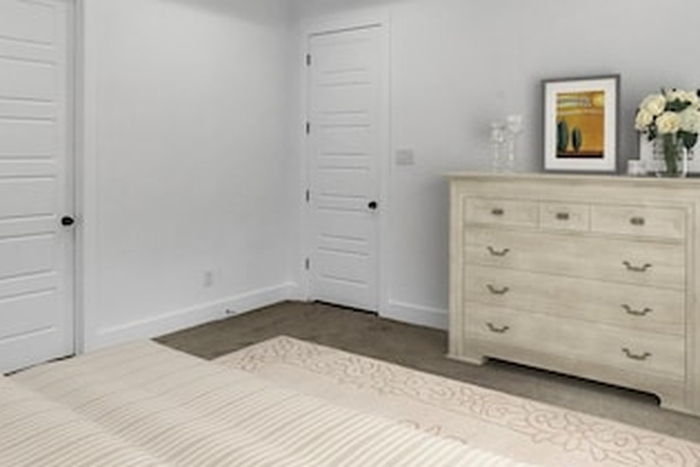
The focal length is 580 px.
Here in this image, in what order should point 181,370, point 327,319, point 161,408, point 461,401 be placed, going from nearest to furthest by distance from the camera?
point 161,408 < point 181,370 < point 461,401 < point 327,319

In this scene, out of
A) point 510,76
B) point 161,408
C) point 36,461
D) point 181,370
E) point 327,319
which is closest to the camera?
point 36,461

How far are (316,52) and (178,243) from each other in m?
1.90

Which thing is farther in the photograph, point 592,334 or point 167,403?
point 592,334

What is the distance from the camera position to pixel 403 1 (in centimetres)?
414

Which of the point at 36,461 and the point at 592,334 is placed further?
the point at 592,334

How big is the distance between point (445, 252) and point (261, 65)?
2.10 meters

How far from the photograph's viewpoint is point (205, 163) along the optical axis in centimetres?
430

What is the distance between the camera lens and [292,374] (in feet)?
11.0

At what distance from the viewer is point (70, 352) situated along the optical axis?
3.74 meters

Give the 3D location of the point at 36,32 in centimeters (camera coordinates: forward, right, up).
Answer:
(335, -184, 120)

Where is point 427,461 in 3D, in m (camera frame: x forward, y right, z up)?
(1.32, 0.17, -0.48)

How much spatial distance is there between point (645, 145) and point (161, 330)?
3274 mm

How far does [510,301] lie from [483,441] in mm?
995

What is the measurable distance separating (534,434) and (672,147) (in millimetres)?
1594

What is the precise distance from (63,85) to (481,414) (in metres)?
3.01

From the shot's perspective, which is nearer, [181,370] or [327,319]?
[181,370]

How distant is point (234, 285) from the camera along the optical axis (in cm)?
463

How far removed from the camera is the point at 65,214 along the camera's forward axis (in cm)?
363

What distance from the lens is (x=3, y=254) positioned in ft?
11.1

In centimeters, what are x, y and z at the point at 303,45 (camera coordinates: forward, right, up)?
(477, -39, 161)

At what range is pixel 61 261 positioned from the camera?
3.64 m

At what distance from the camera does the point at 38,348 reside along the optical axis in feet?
11.8
